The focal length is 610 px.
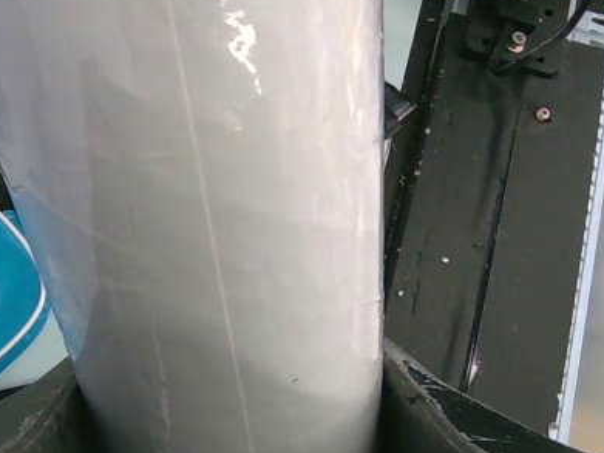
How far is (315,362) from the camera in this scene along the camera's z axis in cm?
9.4

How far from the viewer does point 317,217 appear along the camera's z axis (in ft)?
0.281

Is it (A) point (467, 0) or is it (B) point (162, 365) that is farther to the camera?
(A) point (467, 0)

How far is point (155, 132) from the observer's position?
73 millimetres

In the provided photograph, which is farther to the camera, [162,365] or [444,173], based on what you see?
[444,173]

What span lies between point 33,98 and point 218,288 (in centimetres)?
3.4

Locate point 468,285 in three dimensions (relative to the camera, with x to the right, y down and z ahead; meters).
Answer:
(0.106, 0.038, 0.392)

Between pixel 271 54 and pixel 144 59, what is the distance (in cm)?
1.5

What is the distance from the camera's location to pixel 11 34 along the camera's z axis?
70 mm

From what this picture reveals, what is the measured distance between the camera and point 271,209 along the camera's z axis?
8.1 centimetres

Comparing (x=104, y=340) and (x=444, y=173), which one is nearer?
(x=104, y=340)

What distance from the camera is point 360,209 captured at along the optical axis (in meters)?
0.093

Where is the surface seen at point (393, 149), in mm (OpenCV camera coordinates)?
(61, -52, 424)

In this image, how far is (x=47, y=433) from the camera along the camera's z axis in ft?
0.288

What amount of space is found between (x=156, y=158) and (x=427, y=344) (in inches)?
12.83

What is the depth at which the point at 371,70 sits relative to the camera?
88 millimetres

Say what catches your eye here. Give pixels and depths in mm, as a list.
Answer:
- tube (218, 181): 77 mm

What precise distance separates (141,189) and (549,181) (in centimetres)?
39.6
